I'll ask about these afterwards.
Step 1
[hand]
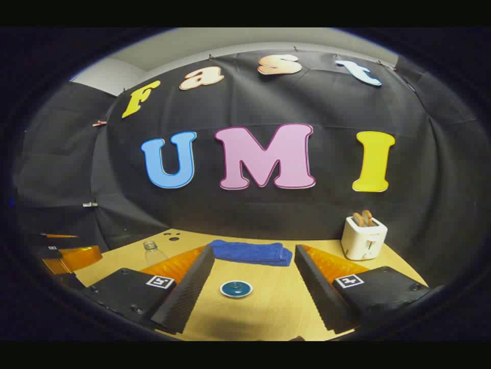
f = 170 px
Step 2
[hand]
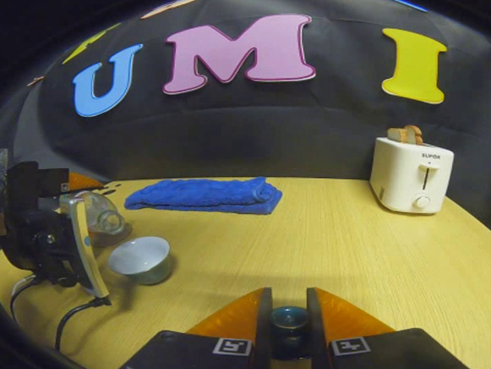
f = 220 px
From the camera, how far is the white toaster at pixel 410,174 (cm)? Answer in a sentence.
The white toaster at pixel 410,174 lies at roughly 32.0 cm from the camera.
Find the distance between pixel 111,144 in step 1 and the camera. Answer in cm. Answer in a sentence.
The depth of pixel 111,144 in step 1 is 82.3 cm.
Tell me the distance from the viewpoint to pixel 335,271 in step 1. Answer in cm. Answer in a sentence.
The distance from the camera to pixel 335,271 in step 1 is 8.6 cm.
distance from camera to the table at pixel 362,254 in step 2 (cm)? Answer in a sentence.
From the lens, the table at pixel 362,254 in step 2 is about 27.1 cm away.
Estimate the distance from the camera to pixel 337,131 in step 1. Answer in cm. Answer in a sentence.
By my estimate, pixel 337,131 in step 1 is 52.6 cm from the camera.
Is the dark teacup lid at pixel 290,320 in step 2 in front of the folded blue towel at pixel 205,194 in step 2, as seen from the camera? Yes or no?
yes
